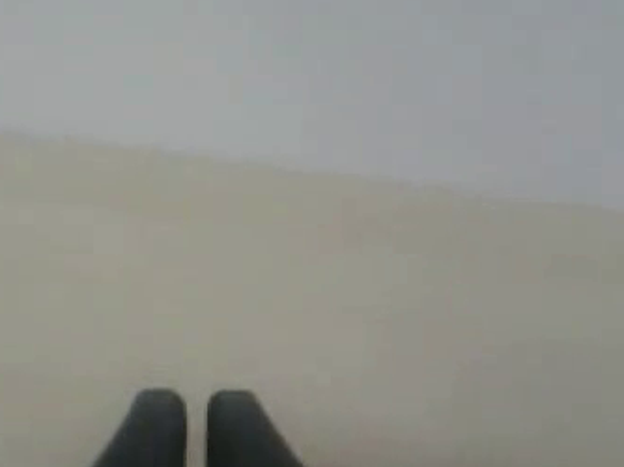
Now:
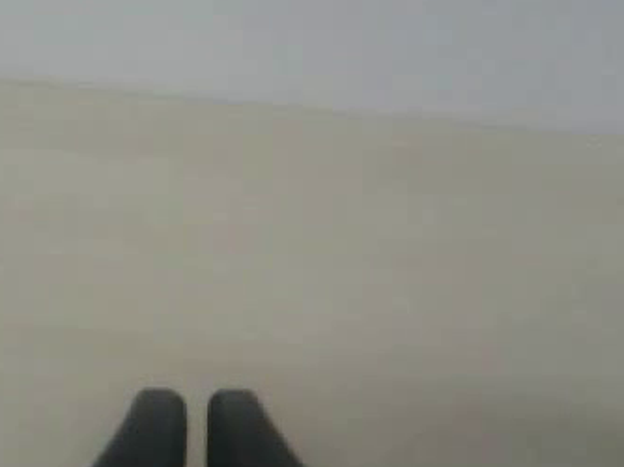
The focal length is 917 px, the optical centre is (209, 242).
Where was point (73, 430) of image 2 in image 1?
out of view
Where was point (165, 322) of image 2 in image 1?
[121, 370]
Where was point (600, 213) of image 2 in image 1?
[549, 274]
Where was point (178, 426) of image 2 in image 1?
on the gripper
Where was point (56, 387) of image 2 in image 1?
[10, 434]
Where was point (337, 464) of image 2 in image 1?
out of view
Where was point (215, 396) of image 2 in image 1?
on the gripper
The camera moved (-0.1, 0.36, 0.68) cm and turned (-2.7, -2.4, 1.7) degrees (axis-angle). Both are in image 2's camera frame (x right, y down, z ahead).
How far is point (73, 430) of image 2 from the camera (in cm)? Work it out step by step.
In image 1: out of view, so can't triangulate
Estimated depth ≈ 37.6 cm
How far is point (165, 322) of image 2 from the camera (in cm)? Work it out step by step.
In image 1: (121, 370)
Lens distortion: small
Without the rotation = (121, 370) rotated by (2.7, 2.4, -1.7) degrees = (163, 328)
Shift in y = 328 - 322 = 6 px, too small to triangulate
Estimated depth ≈ 44.4 cm
